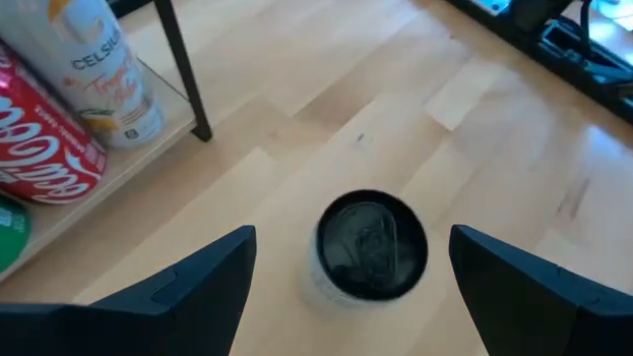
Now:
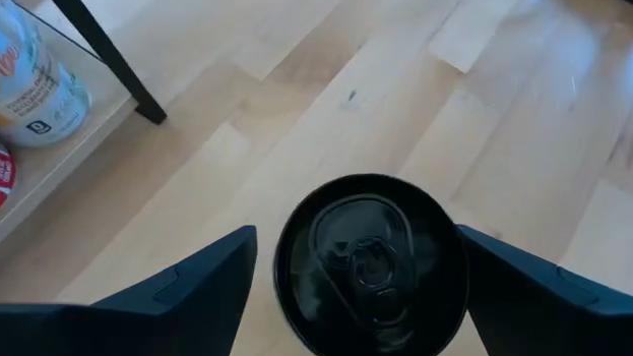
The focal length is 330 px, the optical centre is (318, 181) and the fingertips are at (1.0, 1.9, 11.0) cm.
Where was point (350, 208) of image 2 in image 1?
[362, 205]
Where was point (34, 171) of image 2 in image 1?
[115, 165]
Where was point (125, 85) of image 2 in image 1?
[193, 110]
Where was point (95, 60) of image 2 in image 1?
[172, 91]
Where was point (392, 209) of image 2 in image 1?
[389, 216]
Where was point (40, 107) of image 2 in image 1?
[138, 120]
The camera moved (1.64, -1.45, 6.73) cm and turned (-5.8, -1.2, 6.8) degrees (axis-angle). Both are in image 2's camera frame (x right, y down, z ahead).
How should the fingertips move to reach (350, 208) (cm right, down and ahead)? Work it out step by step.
In image 1: (362, 205)
Lens distortion: small
Corrected for the turn = (362, 205) rotated by (5.8, 1.2, -6.8) degrees = (370, 166)
Parallax in y = 166 - 208 = -42 px
Pixels from centre = 166 - 181 = -15 px
Depth = (focal length × move down - pixels from centre × move ahead) / parallax = (330 × (-1.45) - (-15) × 6.73) / (-42) = (-478.5 - (-100.95)) / (-42) = -377.55 / (-42) = 9.0 cm
Right of the camera = (x - centre x) × depth / focal length = (350 - 318) × 9.0 / 330 = 0.9 cm
Down from the camera = (y - centre y) × depth / focal length = (208 - 181) × 9.0 / 330 = 0.7 cm
Offset = (right, down, depth) - fingertips = (0.9, 0.7, 9.0) - (1.0, 1.9, 11.0) = (-0.1, -1.2, -2.0) cm
Would closing now pinch that exact spot? maybe
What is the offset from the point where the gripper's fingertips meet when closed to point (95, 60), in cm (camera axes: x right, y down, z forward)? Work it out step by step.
In image 1: (172, 91)
Lens distortion: small
Corrected for the turn = (172, 91) rotated by (5.8, 1.2, -6.8) degrees = (164, 73)
Parallax in x = 164 - 95 = 69 px
Pixels from centre = 164 - 318 = -154 px
Depth = (focal length × move right - pixels from centre × move ahead) / parallax = (330 × 1.64 - (-154) × 6.73) / 69 = (541.2 - (-1036.42)) / 69 = 1577.62 / 69 = 22.9 cm
Right of the camera ≈ -15.8 cm
Down from the camera ≈ -8.5 cm
Offset = (right, down, depth) - fingertips = (-15.8, -8.5, 22.9) - (1.0, 1.9, 11.0) = (-16.8, -10.4, 11.9) cm
Would closing now pinch that exact spot? no
